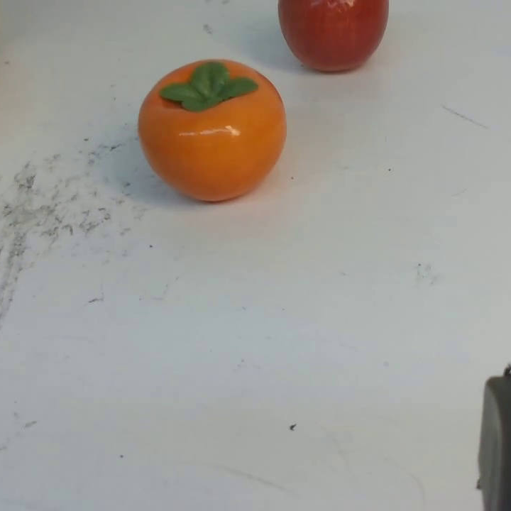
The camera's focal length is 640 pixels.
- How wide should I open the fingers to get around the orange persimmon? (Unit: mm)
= 81
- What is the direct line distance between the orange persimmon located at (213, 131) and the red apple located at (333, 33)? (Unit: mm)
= 156
